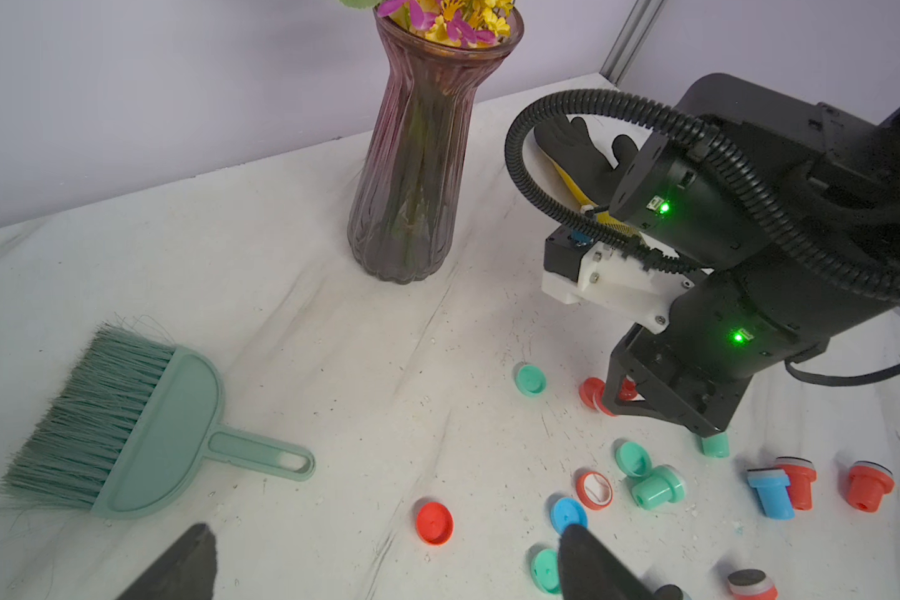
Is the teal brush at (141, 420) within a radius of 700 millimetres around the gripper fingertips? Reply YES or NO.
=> YES
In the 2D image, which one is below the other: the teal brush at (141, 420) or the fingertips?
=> the fingertips
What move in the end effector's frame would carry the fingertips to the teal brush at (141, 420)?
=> left by 183 millimetres, then down by 117 millimetres, then forward by 176 millimetres
